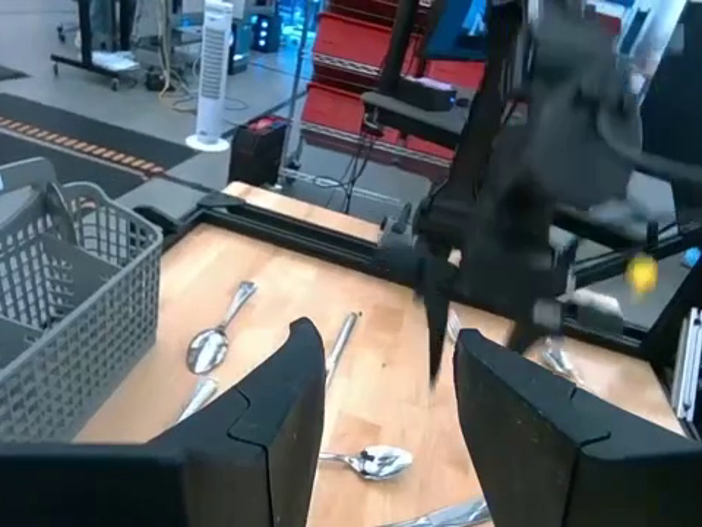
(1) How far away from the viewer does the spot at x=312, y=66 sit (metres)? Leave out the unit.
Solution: 2.45
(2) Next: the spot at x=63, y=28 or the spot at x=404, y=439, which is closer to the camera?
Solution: spot at x=404, y=439
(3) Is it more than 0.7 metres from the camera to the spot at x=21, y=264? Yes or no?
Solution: no
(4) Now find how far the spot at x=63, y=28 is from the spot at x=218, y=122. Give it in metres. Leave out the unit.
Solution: 2.47
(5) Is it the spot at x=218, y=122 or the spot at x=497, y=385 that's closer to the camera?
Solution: spot at x=497, y=385
